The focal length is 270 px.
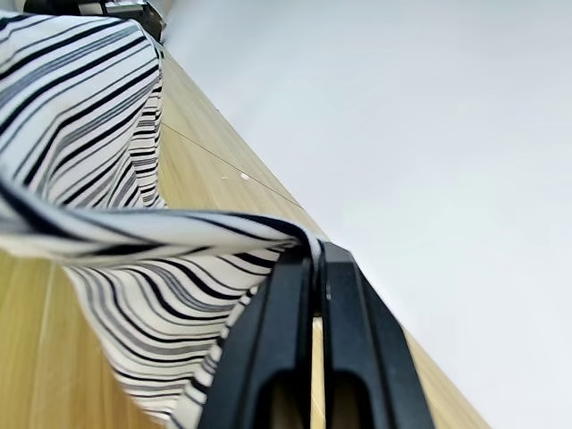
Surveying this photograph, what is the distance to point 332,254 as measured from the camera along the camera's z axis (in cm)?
8.1

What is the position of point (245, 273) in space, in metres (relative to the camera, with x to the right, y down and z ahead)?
(-0.016, 0.016, 0.095)

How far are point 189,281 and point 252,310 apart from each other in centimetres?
4.1

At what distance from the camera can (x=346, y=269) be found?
0.074 metres

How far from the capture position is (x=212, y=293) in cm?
10.0

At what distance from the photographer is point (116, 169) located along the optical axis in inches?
7.58

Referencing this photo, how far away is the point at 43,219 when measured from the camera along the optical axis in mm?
90

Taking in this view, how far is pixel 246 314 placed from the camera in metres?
0.065

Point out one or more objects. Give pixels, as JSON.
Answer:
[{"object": "cloth", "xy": [134, 223]}]

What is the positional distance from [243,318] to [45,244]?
78mm

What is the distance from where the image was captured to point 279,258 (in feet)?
0.270

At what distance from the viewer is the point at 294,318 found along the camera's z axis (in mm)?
64

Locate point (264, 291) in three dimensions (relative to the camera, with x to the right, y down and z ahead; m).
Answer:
(-0.007, 0.016, 0.070)
